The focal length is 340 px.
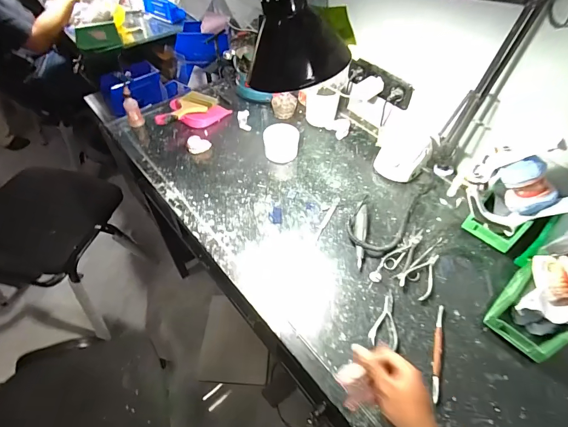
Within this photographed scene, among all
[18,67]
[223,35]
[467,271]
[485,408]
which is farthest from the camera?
[18,67]

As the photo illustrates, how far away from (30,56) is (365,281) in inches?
64.89

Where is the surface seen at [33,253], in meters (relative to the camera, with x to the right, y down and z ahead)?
(-0.913, 0.147, 1.221)

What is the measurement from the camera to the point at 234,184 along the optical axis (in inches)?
33.82

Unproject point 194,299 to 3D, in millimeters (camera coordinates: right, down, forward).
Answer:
(-405, 389, 1524)

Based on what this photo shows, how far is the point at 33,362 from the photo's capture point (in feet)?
2.957

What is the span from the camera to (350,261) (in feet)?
2.382

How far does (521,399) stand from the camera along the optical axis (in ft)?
1.837

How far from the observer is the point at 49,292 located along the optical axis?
4.849 ft

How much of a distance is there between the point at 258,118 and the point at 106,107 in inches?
27.31

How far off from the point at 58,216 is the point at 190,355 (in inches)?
30.47

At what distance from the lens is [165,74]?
146.2 cm

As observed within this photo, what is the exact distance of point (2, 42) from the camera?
1483 mm

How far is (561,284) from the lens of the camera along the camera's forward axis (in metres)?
0.561

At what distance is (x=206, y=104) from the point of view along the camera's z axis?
1028 mm

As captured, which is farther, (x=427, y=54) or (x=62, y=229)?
(x=62, y=229)

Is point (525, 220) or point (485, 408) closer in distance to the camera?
point (485, 408)

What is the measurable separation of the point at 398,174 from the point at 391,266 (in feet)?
0.880

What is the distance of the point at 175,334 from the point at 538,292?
1.329 meters

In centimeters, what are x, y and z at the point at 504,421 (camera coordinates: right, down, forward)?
(35.4, 33.4, 54.0)

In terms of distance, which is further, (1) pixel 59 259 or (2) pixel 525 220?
(1) pixel 59 259

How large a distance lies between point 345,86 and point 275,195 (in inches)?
16.99

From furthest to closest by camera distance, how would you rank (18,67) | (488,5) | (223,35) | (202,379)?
(18,67)
(202,379)
(223,35)
(488,5)
